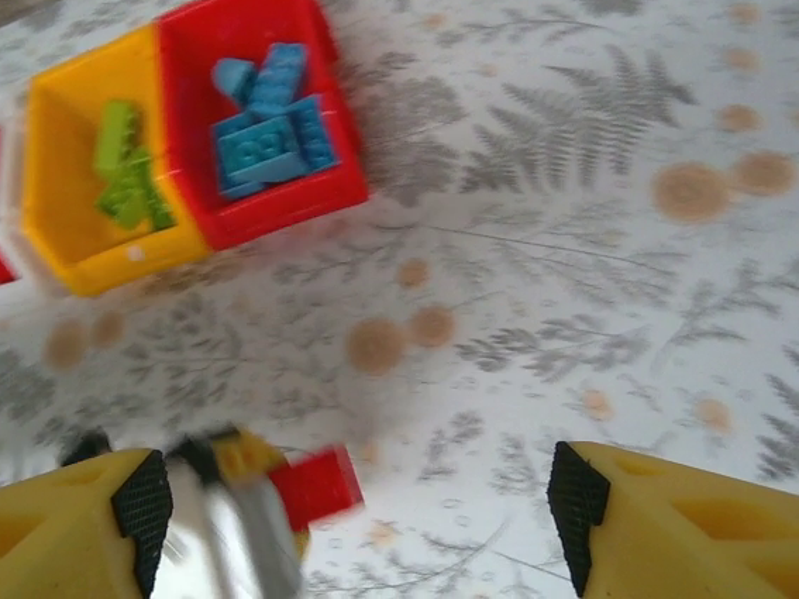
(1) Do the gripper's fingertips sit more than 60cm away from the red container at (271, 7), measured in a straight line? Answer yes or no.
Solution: no
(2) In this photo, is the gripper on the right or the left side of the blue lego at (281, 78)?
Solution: right
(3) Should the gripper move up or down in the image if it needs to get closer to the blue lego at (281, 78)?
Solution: up
